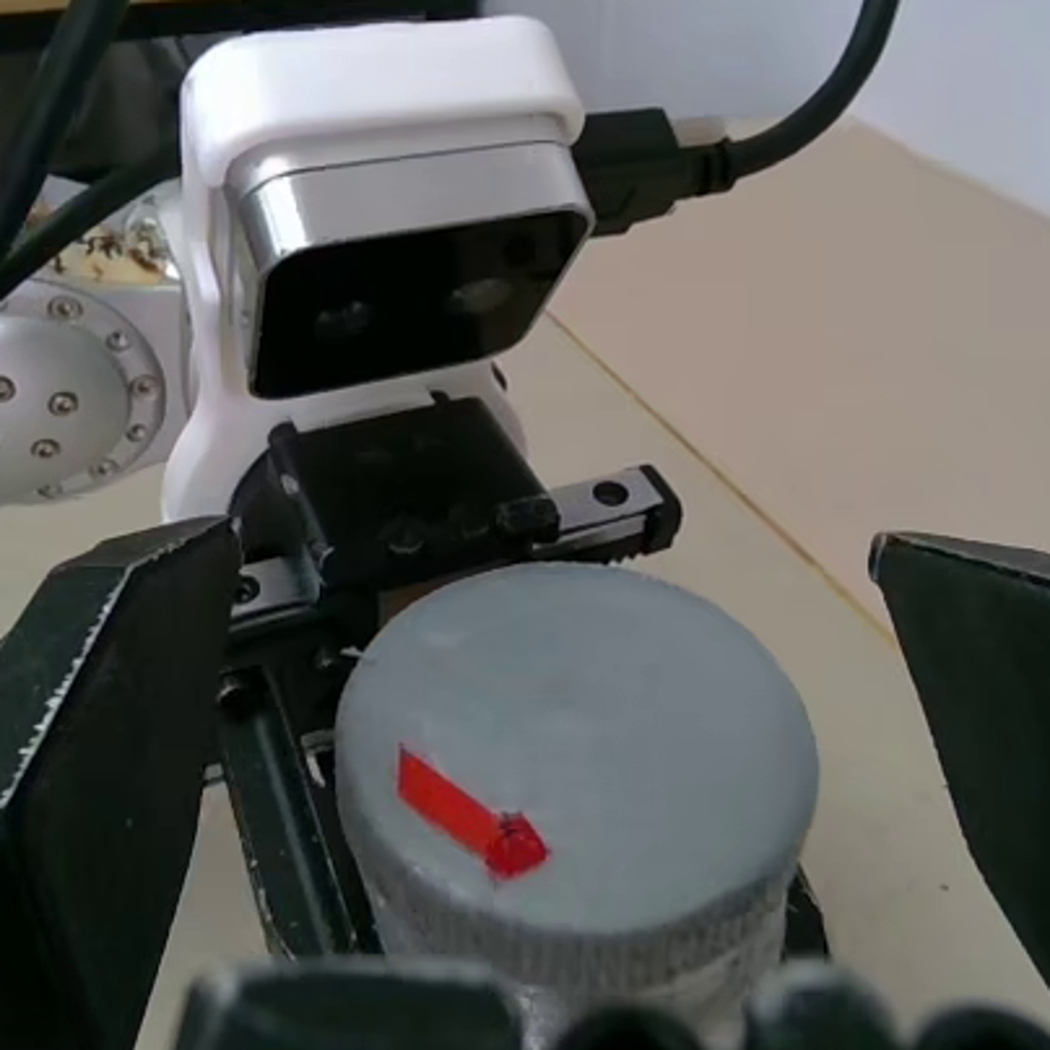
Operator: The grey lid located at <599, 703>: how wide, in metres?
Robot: 0.045 meters
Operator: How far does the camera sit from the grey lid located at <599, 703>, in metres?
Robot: 0.103 meters
